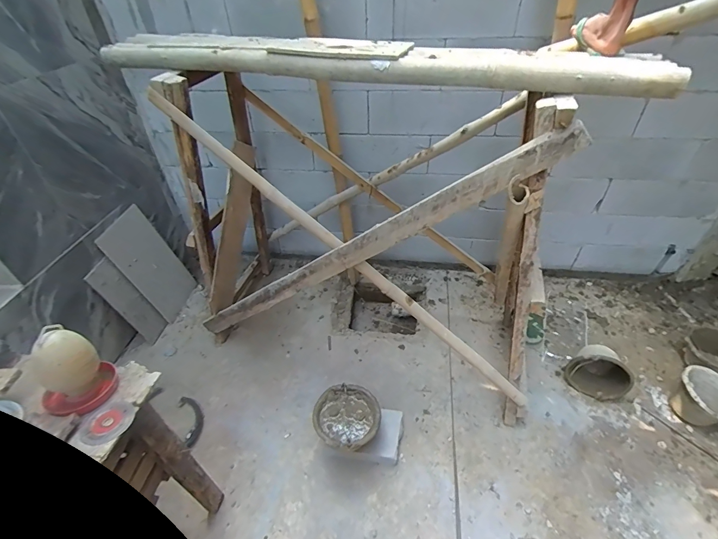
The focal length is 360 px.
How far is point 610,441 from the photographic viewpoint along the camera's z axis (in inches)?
61.25

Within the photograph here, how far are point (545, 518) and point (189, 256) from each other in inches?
88.46

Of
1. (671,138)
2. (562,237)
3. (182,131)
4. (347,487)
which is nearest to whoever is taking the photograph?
(182,131)

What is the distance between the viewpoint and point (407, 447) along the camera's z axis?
1540 millimetres

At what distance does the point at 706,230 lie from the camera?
1.997 metres

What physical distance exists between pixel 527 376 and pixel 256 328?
1455 millimetres

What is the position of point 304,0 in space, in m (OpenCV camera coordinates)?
(-0.195, -0.972, 1.318)

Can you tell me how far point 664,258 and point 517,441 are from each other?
1.496 m

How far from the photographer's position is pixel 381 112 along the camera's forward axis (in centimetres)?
177.2

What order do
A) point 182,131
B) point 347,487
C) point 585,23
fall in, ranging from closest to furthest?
point 585,23 → point 182,131 → point 347,487

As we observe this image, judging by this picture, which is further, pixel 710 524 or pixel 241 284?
pixel 241 284

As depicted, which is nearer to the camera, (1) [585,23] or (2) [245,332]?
(1) [585,23]

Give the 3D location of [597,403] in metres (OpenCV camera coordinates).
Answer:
(1.097, 0.619, 1.681)

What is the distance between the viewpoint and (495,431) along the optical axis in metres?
1.600

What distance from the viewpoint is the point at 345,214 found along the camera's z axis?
2.065 metres

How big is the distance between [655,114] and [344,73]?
1503 millimetres

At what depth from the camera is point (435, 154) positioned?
59.40 inches

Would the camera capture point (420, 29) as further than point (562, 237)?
No

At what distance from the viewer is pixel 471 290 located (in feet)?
7.428

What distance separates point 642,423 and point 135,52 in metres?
2.498

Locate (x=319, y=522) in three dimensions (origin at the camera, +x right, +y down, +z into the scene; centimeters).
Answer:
(-14.8, 93.7, 135.0)

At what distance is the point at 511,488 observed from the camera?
1438 millimetres

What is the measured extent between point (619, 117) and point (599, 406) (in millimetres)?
1333
